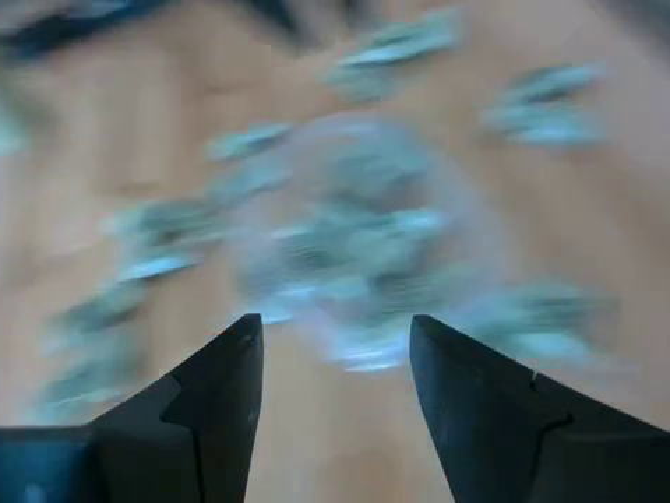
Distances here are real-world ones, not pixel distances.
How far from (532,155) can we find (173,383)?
261 mm

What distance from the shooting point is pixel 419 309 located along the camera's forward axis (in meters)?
0.235

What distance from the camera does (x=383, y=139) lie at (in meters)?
0.302

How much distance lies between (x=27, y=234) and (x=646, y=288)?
41.2cm

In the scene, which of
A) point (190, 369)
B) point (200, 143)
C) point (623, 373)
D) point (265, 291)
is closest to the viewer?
point (190, 369)

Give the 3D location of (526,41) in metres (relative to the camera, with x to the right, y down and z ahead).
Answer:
(0.133, -0.147, 0.328)

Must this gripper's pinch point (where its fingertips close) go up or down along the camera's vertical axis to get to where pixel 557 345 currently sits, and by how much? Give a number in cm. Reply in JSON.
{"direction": "down", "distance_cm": 2.3}

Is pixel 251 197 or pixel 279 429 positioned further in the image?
pixel 251 197

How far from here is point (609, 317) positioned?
0.217 m

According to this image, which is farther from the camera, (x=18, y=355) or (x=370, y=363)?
(x=18, y=355)

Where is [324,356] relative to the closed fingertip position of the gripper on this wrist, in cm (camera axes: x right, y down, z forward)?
(-0.7, 3.5, 12.5)

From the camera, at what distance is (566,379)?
20.6 centimetres

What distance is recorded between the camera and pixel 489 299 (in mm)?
233

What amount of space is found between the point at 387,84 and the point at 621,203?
0.563 feet

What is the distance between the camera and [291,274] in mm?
262

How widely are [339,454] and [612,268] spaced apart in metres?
0.158

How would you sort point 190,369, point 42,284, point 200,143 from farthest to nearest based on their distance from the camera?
point 200,143
point 42,284
point 190,369

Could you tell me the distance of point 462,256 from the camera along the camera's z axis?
0.818 ft

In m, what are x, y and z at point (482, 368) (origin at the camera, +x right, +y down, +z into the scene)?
(0.025, 0.020, 0.078)

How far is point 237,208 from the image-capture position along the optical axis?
305mm

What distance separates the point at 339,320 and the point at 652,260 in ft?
0.502

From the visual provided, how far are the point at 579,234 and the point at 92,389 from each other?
0.278 meters

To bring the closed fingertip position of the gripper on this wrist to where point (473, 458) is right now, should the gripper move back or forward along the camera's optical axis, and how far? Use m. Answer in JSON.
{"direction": "back", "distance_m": 0.032}

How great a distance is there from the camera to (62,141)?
0.400 m

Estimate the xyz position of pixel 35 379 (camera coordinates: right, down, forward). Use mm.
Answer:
(-188, 80, 266)

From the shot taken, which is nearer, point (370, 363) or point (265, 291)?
point (370, 363)

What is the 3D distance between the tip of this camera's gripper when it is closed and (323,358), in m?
0.130
